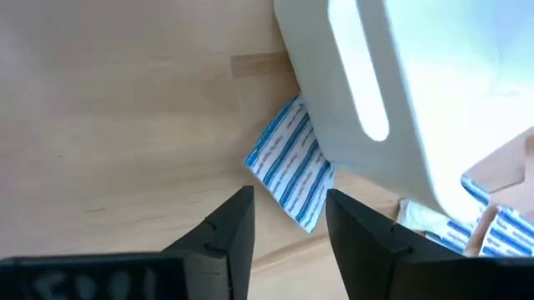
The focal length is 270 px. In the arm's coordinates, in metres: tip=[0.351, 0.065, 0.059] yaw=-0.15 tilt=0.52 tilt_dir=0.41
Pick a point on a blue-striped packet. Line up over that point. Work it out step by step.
Blue-striped packet: at (286, 162)
Going straight down, the gripper lands at: (247, 178)
Offset right in the picture ≈ 0.023 m
Offset up in the picture ≈ 0.010 m
Picture right, in the arm's axes = (cos(yaw), sin(yaw)) = (cos(-0.15), sin(-0.15)) = (0.989, -0.149)
Picture up, in the arm's axes = (-sin(yaw), cos(yaw)) = (0.149, 0.989)
Move = offset right × picture right + offset up × picture up = 0.023 × (0.989, -0.149) + 0.010 × (0.149, 0.989) = (0.024, 0.006) m
Target = tip + move = (0.351, 0.065) + (0.024, 0.006) = (0.375, 0.071) m
Distance to move = √(0.024² + 0.006²) = 0.025 m
Lined up before moving (within 0.02 m)? 0.025 ≥ 0.02, so no
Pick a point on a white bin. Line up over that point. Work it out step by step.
White bin: at (409, 126)
Going straight down, the gripper lands at: (247, 178)
Offset right in the picture ≈ 0.027 m
Offset up in the picture ≈ 0.030 m
Picture right, in the arm's axes = (cos(yaw), sin(yaw)) = (cos(-0.15), sin(-0.15)) = (0.989, -0.149)
Picture up, in the arm's axes = (-sin(yaw), cos(yaw)) = (0.149, 0.989)
Move = offset right × picture right + offset up × picture up = 0.027 × (0.989, -0.149) + 0.030 × (0.149, 0.989) = (0.031, 0.026) m
Target = tip + move = (0.351, 0.065) + (0.031, 0.026) = (0.382, 0.091) m
Distance to move = √(0.031² + 0.026²) = 0.040 m
Lined up before moving (within 0.02 m)? 0.040 ≥ 0.02, so no
